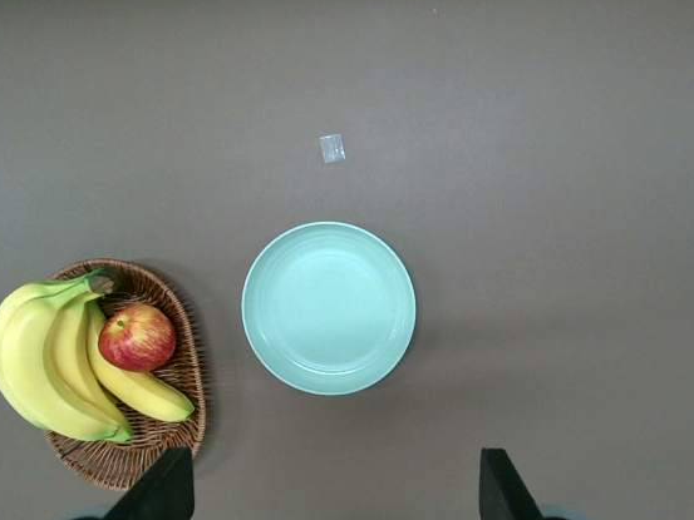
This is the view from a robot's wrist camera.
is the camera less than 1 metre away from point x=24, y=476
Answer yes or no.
yes
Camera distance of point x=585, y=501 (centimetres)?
55.0 centimetres
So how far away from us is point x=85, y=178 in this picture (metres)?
0.596 metres
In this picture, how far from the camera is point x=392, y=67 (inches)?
21.4 inches
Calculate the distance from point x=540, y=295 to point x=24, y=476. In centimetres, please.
68.7 centimetres
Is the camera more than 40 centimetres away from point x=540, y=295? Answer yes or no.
yes
